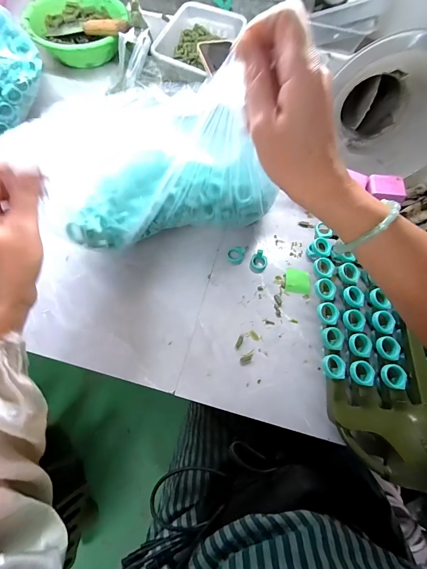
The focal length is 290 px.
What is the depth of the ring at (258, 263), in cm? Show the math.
Endpoints: (258, 249), (258, 273)
True size ≈ 3.7 cm
Size in the image = 273 - 249 = 24 px
Distance = focal length · true size / size in the image = 290 · 3.7 / 24 = 44.7 cm
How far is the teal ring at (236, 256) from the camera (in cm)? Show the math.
Endpoints: (227, 255), (244, 255)
True size ≈ 2.8 cm
Size in the image = 244 - 227 = 17 px
Distance = focal length · true size / size in the image = 290 · 2.8 / 17 = 47.8 cm
